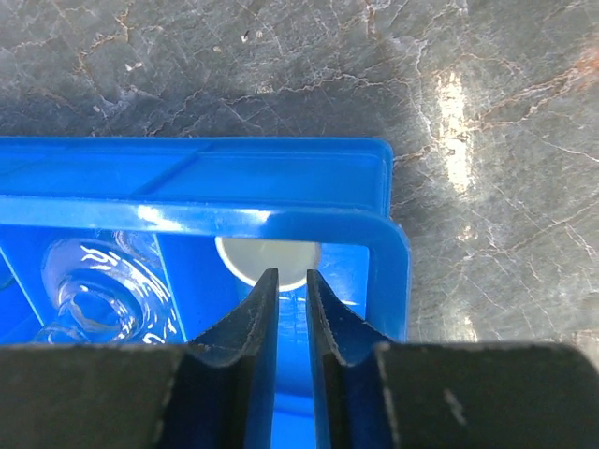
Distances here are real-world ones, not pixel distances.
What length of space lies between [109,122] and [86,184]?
72 millimetres

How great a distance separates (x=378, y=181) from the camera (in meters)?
0.126

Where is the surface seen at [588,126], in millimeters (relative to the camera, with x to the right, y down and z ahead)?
(114, -39, 143)

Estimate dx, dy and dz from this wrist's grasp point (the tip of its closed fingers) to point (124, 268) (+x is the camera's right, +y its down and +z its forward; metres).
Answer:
(-0.074, -0.002, 0.011)

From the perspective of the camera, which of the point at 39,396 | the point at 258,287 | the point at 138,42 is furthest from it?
the point at 138,42

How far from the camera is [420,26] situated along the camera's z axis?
0.139m

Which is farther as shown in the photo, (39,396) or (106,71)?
(106,71)

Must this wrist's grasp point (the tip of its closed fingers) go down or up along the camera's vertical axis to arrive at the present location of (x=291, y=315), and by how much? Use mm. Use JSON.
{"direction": "down", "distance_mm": 35}

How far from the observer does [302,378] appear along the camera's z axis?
0.252m

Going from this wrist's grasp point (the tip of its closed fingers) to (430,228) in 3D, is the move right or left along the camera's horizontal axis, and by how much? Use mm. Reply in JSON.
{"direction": "right", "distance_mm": 67}

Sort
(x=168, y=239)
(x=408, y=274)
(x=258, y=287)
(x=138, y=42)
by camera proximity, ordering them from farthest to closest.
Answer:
(x=138, y=42) → (x=168, y=239) → (x=258, y=287) → (x=408, y=274)

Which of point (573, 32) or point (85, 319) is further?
point (85, 319)

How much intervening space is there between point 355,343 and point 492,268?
13.6 cm

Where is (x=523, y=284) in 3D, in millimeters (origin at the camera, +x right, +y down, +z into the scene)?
(113, 30, 182)

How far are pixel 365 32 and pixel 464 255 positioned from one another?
11.4 cm

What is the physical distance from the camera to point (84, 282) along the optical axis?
0.158 meters

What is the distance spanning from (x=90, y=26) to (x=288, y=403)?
24.8 cm

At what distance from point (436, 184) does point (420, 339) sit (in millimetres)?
98

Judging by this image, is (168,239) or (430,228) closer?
(168,239)

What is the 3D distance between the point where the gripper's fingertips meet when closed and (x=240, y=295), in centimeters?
7.9

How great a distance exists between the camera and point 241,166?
14.3 centimetres

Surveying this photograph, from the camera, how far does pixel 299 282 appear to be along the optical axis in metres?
0.158

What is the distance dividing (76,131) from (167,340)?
0.123 m

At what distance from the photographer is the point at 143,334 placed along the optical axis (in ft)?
0.561

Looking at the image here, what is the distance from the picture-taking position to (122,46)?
169 millimetres

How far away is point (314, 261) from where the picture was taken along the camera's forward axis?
157mm

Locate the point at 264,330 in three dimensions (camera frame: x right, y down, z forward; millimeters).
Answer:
(-8, 25, 86)
